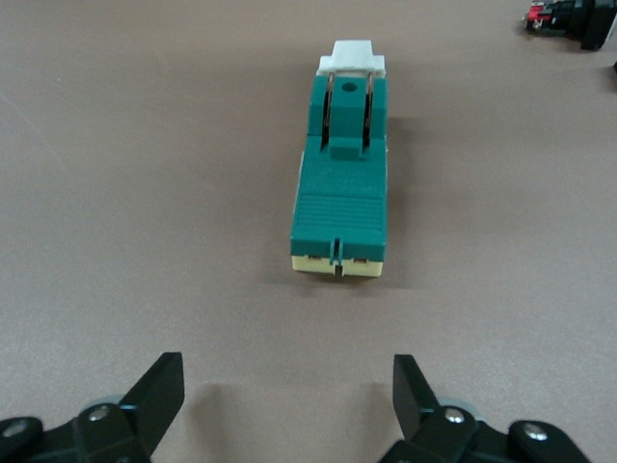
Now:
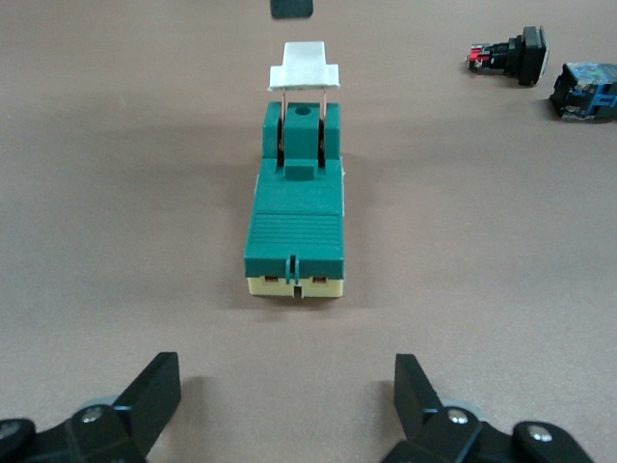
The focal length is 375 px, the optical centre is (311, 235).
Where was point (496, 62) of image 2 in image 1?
[557, 22]
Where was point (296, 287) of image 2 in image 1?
[337, 266]
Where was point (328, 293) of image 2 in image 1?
[367, 273]
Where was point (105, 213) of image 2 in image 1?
[155, 183]
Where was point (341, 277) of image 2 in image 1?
[381, 260]
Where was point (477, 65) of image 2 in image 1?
[536, 25]
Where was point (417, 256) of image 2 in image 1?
[456, 238]
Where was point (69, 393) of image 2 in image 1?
[136, 351]
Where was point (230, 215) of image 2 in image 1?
[274, 189]
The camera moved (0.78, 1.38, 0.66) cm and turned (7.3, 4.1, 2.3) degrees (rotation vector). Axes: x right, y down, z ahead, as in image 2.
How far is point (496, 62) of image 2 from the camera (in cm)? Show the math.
Same point in image 1: (557, 22)
Lens distortion: small
Without the rotation = (557, 22) rotated by (-7.3, -4.1, -2.3) degrees = (500, 80)
Disparity in y = 80 - 62 = 18 px
Pixels from centre = 80 - 235 = -155 px
Depth = (focal length · move down - pixels from centre · move ahead) / disparity = (375 · 1.38 - (-155) · 0.66) / 18 = (517.5 - (-102.3)) / 18 = 619.8 / 18 = 34.4 cm
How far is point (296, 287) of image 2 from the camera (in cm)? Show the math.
Same point in image 1: (337, 266)
Lens distortion: small
Without the rotation = (337, 266) rotated by (-7.3, -4.1, -2.3) degrees = (313, 314)
Disparity in y = 314 - 287 = 27 px
Pixels from centre = 314 - 235 = 79 px
Depth = (focal length · move down - pixels from centre · move ahead) / disparity = (375 · 1.38 - 79 · 0.66) / 27 = (517.5 - 52.14) / 27 = 465.36 / 27 = 17.2 cm
